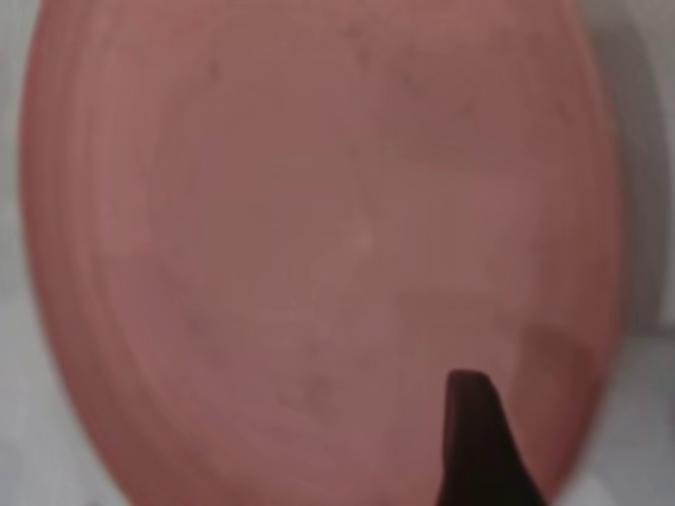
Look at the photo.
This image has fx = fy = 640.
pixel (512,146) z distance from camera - 14 centimeters
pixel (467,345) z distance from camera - 15 centimeters
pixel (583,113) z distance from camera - 13 centimeters
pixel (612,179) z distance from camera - 13 centimeters
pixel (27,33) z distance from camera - 26 centimeters
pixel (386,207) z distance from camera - 16 centimeters
